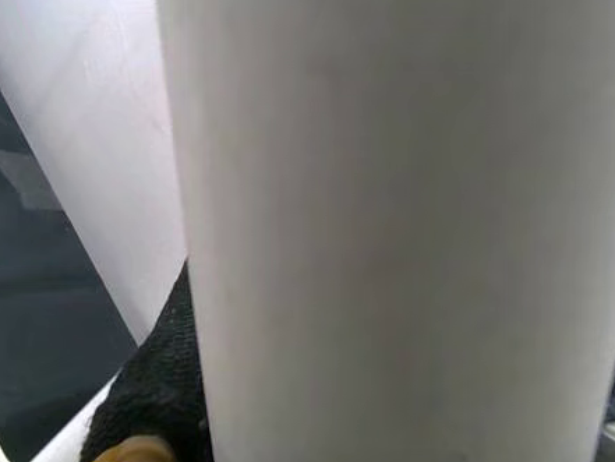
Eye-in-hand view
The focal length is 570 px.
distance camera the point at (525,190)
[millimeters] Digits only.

47

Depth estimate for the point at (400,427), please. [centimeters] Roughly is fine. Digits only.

5

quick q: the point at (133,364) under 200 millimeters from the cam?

Yep.

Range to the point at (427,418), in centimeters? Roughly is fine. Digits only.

5

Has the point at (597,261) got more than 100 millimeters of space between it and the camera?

Nope.

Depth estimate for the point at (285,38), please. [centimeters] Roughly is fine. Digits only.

5

